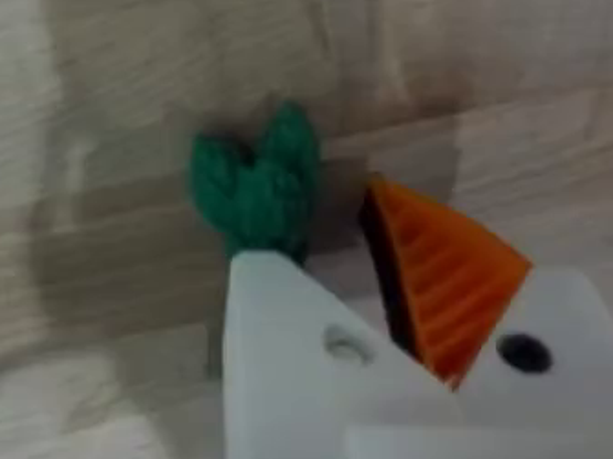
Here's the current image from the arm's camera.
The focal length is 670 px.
### Pixel (412, 74) closer than 15 inches to the lens?
Yes

### How far off is pixel (63, 264) from pixel (213, 75)? I need it in inches.
Straight line: 2.5 inches.

### Give the depth of pixel (569, 222) relative to the camera. I need it in inches.
Depth: 8.6 inches.

### the camera and pixel (213, 75) less than 3.2 inches apart?
No

### How far is pixel (143, 92) away from pixel (569, 222)? I need it in inches.
Somewhere around 5.5 inches.

### Under 4 inches from the camera, pixel (143, 92)?
No

